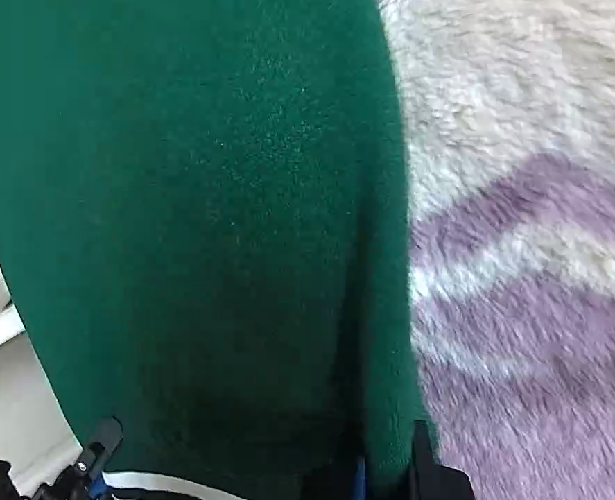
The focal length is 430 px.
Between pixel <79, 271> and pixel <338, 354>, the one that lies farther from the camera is pixel <79, 271>.
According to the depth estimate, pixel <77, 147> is 0.13 meters from the camera.
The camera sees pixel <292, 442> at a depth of 0.12 meters.
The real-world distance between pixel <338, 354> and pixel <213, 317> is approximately 0.04 meters.
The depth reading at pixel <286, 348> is 0.12 meters.
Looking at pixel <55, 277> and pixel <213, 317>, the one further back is pixel <55, 277>.
